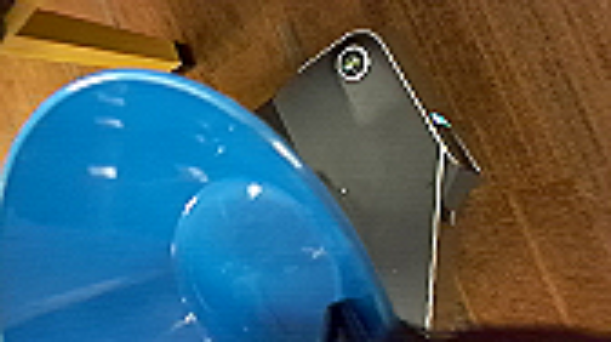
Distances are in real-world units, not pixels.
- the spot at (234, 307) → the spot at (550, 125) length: 75 centimeters.
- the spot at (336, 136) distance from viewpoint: 58 centimeters.
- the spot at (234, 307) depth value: 18 centimeters.
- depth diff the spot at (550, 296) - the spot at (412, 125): 21 centimeters.
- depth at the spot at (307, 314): 15 centimeters.
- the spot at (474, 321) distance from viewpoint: 80 centimeters.
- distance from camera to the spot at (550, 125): 67 centimeters.
